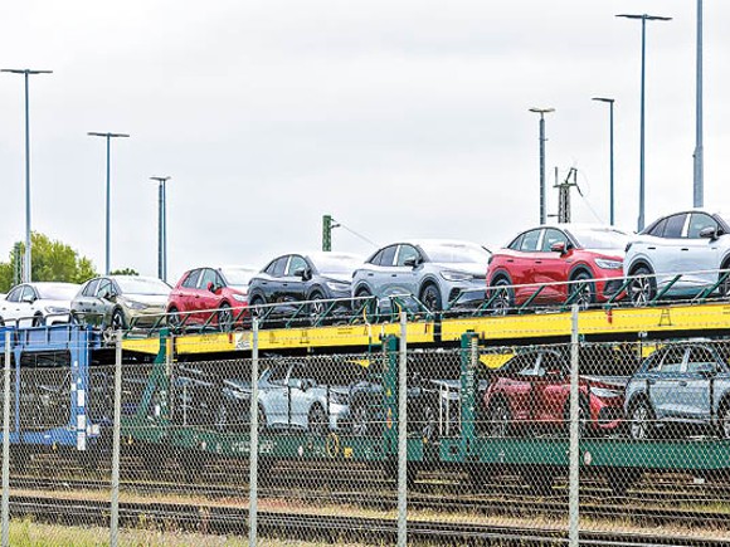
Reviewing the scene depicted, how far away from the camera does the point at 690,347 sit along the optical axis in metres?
19.1

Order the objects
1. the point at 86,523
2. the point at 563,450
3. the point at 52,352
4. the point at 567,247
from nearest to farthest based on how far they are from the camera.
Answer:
the point at 563,450 < the point at 86,523 < the point at 567,247 < the point at 52,352

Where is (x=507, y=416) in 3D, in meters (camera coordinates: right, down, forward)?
(1.56, 1.57, 18.91)

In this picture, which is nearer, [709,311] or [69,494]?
[709,311]

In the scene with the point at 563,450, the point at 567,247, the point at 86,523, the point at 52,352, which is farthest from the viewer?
the point at 52,352

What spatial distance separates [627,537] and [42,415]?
935 centimetres

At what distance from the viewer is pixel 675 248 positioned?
77.4 ft

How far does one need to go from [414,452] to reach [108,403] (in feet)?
16.3

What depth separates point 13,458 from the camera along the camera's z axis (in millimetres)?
28216

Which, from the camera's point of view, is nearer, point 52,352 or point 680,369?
point 680,369

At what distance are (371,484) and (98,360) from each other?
42.4 ft

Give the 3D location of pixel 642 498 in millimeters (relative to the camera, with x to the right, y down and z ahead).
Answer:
(3045, 2472, 19026)

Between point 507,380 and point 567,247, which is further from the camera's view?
point 567,247

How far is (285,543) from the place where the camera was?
52.1 feet

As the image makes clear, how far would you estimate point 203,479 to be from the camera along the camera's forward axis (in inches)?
918

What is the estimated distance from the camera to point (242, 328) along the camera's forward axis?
3013 cm

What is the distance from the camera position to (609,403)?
17336 millimetres

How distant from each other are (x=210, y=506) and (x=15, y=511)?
2.59m

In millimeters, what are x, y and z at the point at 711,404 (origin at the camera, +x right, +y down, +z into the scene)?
(3336, 1259, 16683)

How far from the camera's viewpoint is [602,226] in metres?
27.2

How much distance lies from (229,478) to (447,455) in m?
7.13

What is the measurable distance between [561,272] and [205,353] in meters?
6.89

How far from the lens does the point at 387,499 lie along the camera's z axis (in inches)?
693
